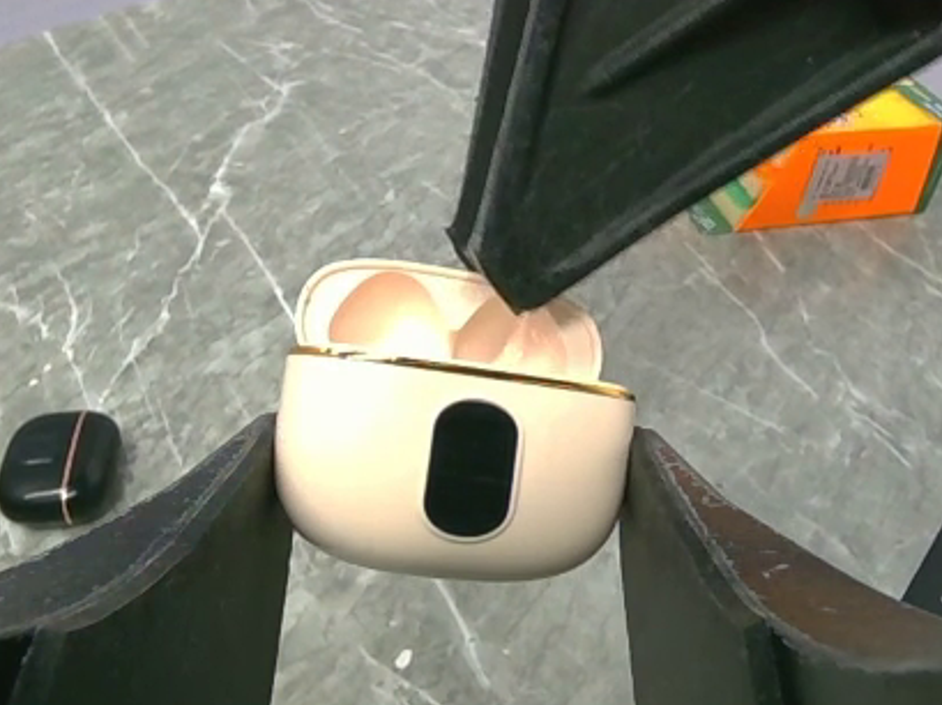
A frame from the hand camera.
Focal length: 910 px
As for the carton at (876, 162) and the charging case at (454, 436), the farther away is the carton.
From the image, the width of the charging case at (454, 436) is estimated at 0.051 m.
